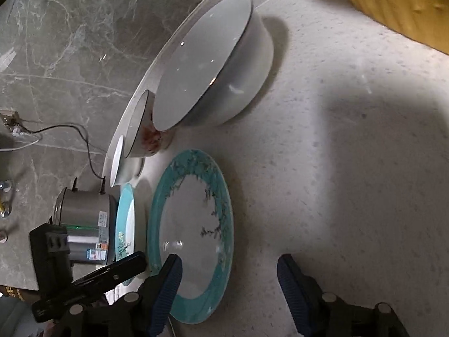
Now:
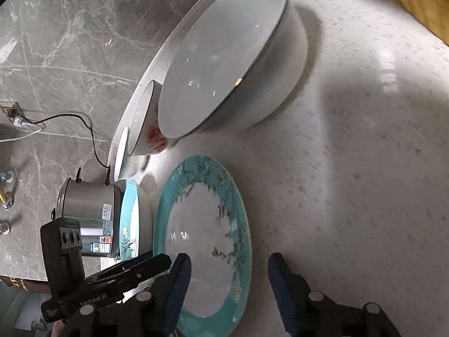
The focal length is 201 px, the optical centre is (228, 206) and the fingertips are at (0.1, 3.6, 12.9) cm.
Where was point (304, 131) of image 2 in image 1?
[273, 118]
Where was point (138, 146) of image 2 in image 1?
[134, 148]
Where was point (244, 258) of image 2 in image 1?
[228, 227]
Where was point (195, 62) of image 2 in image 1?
[184, 70]
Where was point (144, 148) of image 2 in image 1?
[139, 149]
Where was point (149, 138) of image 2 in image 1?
[144, 140]
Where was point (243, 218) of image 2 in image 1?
[226, 196]
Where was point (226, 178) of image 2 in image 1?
[210, 164]
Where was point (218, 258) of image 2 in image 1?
[206, 236]
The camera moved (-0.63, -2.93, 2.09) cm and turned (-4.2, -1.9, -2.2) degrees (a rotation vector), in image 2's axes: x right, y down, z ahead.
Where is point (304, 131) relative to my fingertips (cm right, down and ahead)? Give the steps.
In image 1: (273, 118)
Lens distortion: large, but it has little effect on this depth
Corrected for the turn = (273, 118) rotated by (4.2, 1.9, 2.2) degrees = (286, 101)
Shift in y = 101 - 131 = -30 px
Pixels from centre = 101 - 206 = -105 px
Depth = (focal length · move down - pixels from centre · move ahead) / shift = (201 · (-2.93) - (-105) · 2.09) / (-30) = (-588.93 - (-219.45)) / (-30) = -369.48 / (-30) = 12.3 cm
Right of the camera ≈ 5.1 cm
Down from the camera ≈ -5.1 cm
From the fingertips = (right, down, depth) - fingertips = (5.1, -5.1, 12.3) - (0.1, 3.6, 12.9) = (5.0, -8.7, -0.6) cm
Between the fingers? no
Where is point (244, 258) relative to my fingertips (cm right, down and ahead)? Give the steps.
In image 1: (228, 227)
Lens distortion: small
Corrected for the turn = (228, 227) rotated by (4.2, 1.9, 2.2) degrees = (234, 212)
Shift in y = 212 - 258 = -46 px
Pixels from centre = 212 - 206 = 6 px
Depth = (focal length · move down - pixels from centre · move ahead) / shift = (201 · (-2.93) - 6 · 2.09) / (-46) = (-588.93 - 12.54) / (-46) = -601.47 / (-46) = 13.1 cm
Right of the camera = (x - centre x) · depth / focal length = (244 - 228) · 13.1 / 201 = 1.0 cm
Down from the camera = (y - centre y) · depth / focal length = (258 - 206) · 13.1 / 201 = 3.4 cm
From the fingertips = (right, down, depth) - fingertips = (1.0, 3.4, 13.1) - (0.1, 3.6, 12.9) = (0.9, -0.2, 0.2) cm
Between the fingers? yes
